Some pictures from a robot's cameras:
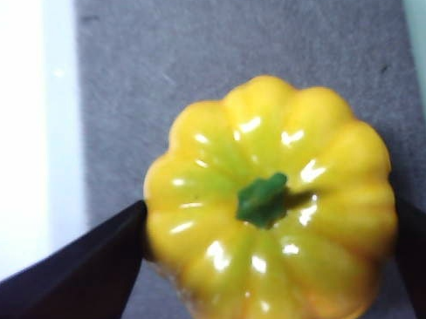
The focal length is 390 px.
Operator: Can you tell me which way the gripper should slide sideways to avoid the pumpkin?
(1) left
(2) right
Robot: (1)
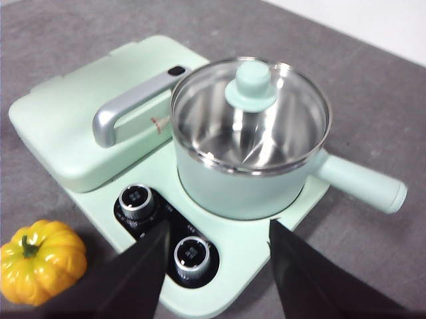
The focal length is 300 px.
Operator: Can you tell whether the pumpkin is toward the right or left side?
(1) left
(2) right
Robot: (1)
